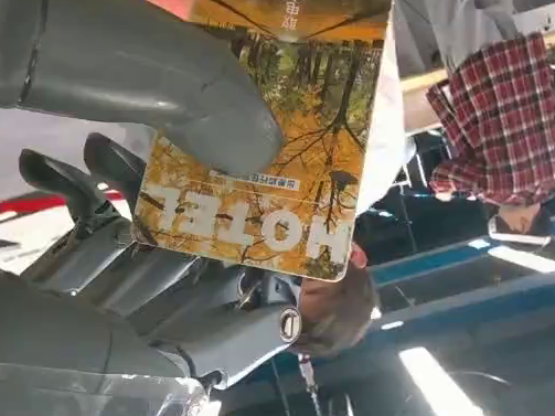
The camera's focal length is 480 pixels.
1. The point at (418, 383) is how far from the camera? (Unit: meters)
The camera is 3.123 m from the point at (418, 383).
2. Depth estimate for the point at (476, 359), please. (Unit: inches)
Its depth is about 136.2 in.
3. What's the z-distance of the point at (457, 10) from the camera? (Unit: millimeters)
2018 mm, roughly.
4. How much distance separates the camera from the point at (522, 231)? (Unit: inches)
That's 75.3 in.
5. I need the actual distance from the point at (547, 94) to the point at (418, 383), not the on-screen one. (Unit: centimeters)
I get 200.2 cm.
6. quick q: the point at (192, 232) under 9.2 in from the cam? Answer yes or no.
Yes.
